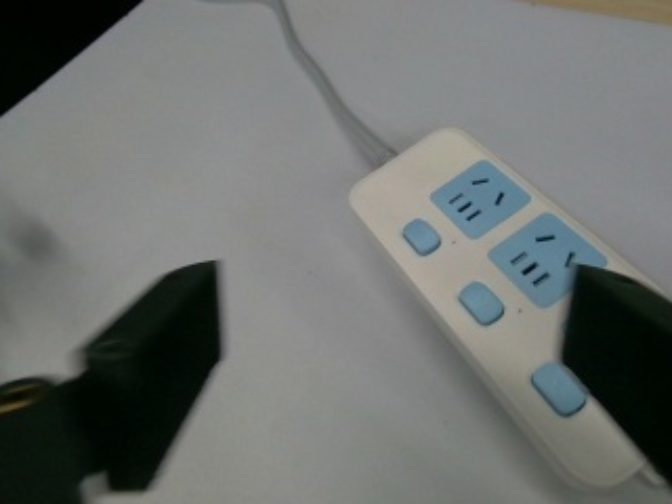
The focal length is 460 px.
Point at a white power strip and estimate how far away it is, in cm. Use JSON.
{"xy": [484, 244], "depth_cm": 19.7}
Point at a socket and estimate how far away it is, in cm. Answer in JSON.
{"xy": [540, 255], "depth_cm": 18.7}
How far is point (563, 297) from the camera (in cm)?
17.6
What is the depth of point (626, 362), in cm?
7.7
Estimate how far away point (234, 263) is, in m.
0.270
